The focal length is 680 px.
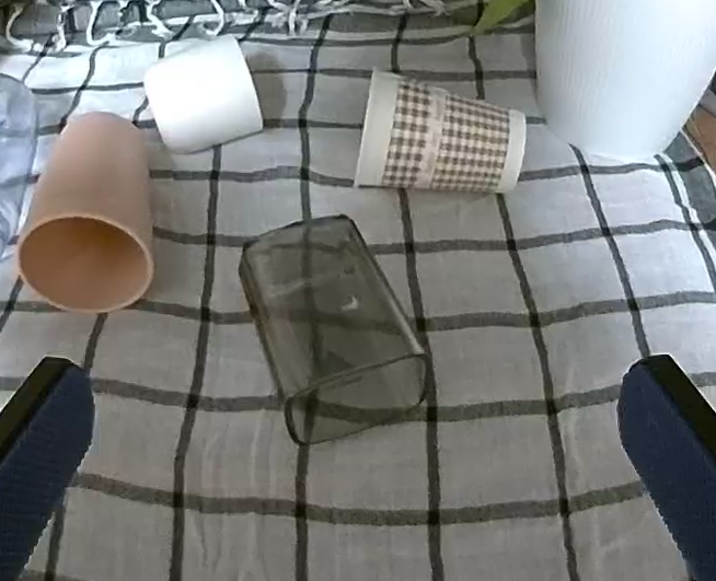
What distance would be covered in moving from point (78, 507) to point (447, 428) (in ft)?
0.570

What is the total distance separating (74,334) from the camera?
337mm

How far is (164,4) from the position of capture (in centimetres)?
49.3

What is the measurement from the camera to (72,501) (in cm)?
28.3

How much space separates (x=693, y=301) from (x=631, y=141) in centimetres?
10.5

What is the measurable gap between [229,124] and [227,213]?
62 mm

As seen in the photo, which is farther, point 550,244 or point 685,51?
point 550,244

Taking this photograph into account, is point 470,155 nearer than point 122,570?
No

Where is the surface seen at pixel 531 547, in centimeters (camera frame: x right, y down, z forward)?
(7.3, 11.4, 27.0)

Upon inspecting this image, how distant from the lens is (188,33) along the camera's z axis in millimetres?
488

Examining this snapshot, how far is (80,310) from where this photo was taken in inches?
13.50

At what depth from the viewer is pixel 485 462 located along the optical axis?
0.295 metres

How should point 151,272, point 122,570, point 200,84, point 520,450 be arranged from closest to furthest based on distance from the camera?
point 122,570 → point 520,450 → point 151,272 → point 200,84

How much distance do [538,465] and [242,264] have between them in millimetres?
185

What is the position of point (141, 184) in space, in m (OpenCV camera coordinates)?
(-0.125, -0.058, 0.370)

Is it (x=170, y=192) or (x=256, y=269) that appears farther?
(x=170, y=192)

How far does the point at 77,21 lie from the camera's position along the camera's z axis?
1.629 feet

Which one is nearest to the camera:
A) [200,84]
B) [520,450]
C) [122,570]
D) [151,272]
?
[122,570]

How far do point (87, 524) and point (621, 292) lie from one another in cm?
28.9

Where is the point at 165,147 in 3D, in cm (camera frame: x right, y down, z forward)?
(-12.6, -9.1, 41.8)

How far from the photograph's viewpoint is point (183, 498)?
0.947ft

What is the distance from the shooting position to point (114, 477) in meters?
0.292

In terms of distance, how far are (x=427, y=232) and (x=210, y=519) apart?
19.3cm
